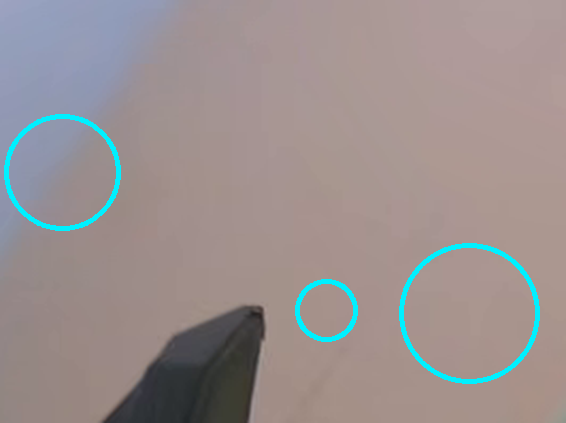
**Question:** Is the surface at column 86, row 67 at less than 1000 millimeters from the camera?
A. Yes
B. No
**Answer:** A

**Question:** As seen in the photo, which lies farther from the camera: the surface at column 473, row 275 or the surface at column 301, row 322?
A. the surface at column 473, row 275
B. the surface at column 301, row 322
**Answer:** B

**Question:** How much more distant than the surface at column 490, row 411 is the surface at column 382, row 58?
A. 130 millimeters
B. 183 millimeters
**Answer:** B

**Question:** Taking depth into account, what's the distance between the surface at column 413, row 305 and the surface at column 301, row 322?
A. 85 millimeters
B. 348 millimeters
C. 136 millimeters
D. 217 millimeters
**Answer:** A

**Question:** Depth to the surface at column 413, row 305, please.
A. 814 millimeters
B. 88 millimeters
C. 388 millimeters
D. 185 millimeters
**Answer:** C

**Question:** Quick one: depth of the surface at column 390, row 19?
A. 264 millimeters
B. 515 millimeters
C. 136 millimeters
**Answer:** B

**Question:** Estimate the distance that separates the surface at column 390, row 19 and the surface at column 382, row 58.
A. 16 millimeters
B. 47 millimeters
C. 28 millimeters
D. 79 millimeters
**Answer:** C

